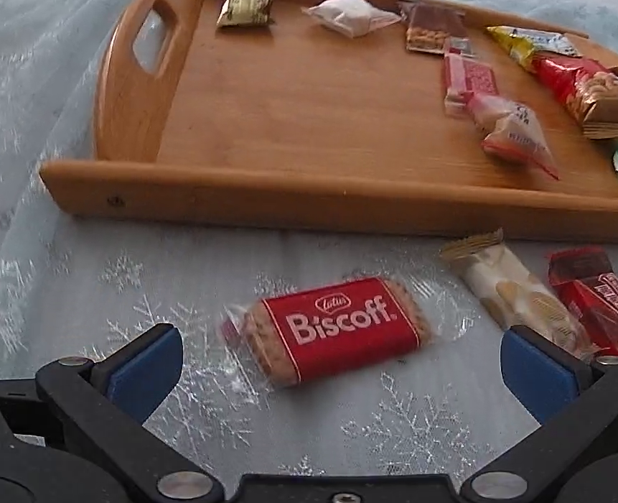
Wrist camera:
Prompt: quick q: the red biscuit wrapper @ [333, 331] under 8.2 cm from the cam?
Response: No

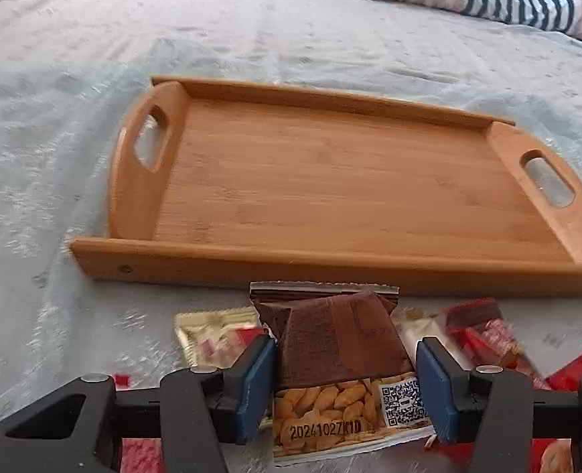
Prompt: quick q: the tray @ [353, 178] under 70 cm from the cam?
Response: Yes

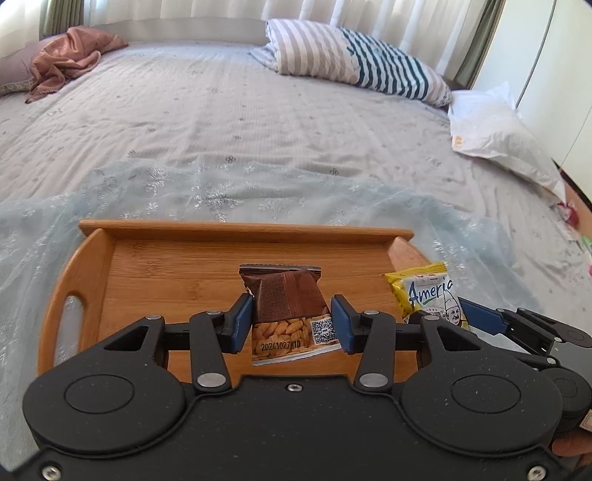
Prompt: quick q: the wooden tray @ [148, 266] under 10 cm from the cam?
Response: No

